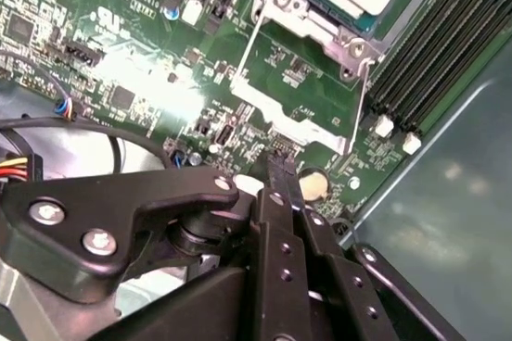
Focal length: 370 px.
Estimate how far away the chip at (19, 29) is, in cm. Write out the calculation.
Actual size ≈ 1.2 cm
Opposite edges: (16, 40), (23, 18)
Size in the image = √((23 − 16)² + (40 − 18)²) = 23 px
Distance from the camera = focal length × actual size ÷ size in the image = 370 × 1.2 ÷ 23 = 19.3 cm
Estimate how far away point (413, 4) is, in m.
0.18
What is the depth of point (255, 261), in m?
0.09
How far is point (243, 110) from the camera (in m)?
0.21
